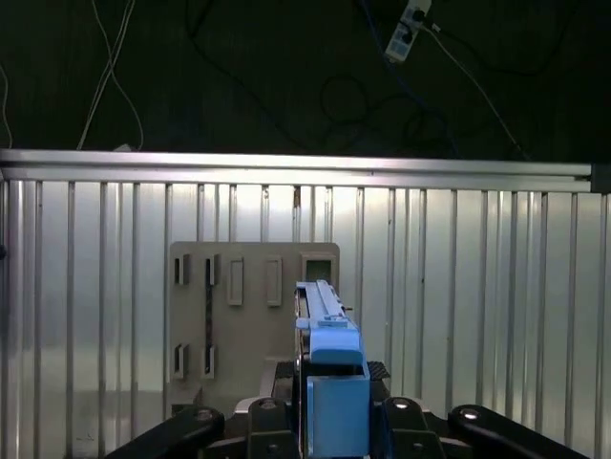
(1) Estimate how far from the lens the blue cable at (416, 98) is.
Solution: about 51.7 in
